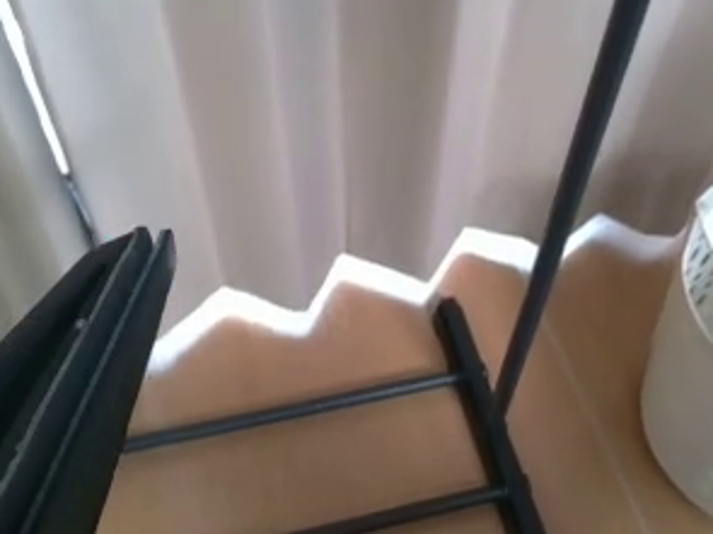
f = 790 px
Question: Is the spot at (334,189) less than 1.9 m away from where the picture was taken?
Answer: yes

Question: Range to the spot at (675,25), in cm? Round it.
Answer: 95 cm

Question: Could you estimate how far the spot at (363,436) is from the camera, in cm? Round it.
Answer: 103 cm

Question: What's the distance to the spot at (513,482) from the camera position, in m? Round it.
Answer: 0.96 m

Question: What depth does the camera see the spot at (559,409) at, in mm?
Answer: 1053 mm

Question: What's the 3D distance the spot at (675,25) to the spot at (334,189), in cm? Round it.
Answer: 47 cm

